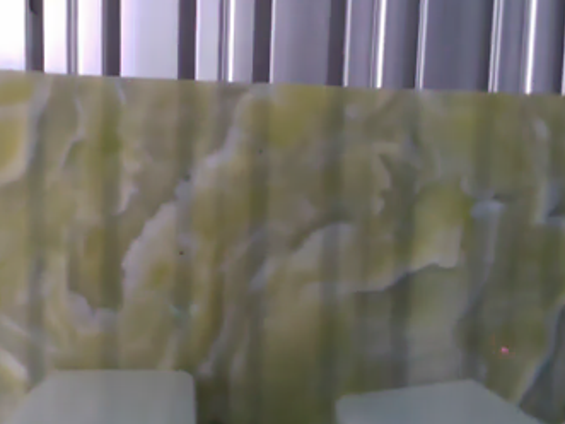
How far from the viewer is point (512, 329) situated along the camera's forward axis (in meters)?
0.432

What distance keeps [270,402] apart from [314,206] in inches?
4.35

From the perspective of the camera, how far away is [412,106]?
418mm

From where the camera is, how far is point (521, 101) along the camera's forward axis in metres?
0.424

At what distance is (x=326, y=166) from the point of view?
41.6 centimetres

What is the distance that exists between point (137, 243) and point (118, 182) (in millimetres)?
34

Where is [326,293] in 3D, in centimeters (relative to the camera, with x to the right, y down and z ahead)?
(2.4, 4.4, 42.1)

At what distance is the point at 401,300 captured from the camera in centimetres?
42.5

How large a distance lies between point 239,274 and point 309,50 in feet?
0.409

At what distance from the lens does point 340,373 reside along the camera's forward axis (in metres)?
0.424

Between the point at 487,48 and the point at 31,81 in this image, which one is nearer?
the point at 31,81

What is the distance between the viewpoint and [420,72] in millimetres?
420

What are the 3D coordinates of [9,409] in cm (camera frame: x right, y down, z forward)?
(-14.8, 10.7, 40.7)

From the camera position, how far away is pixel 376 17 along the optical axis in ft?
1.365

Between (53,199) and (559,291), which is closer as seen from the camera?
(53,199)

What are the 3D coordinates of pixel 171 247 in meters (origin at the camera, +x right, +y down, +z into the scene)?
(-0.060, 0.019, 0.410)

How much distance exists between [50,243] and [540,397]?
281mm

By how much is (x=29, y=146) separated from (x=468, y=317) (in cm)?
25.4

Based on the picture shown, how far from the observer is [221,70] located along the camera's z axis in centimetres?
40.9

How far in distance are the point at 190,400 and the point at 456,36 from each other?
24.0 centimetres
